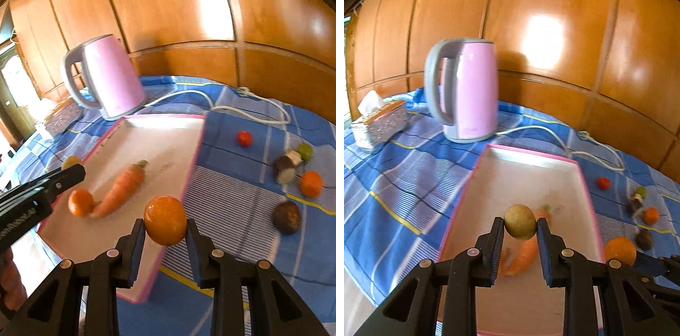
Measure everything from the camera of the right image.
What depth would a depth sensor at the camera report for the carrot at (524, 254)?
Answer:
158mm
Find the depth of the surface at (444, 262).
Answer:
72mm
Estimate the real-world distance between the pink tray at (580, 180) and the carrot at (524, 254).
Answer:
174mm
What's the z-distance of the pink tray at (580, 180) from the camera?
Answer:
269mm
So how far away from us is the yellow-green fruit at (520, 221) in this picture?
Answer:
110mm
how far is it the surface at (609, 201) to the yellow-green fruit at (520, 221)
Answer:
258mm
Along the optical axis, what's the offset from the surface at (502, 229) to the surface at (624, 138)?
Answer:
338mm
